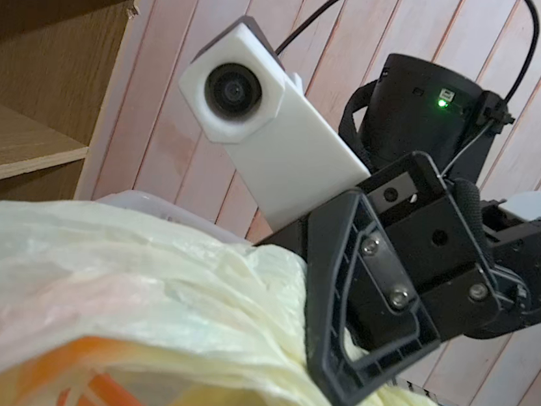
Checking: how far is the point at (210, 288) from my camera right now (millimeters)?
105 mm
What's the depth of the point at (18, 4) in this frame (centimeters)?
41.8 cm
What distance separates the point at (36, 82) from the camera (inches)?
17.0 in
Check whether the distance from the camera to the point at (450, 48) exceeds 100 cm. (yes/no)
no
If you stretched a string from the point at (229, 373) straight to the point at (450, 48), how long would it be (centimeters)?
61.5 cm
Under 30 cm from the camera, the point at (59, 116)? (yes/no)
no
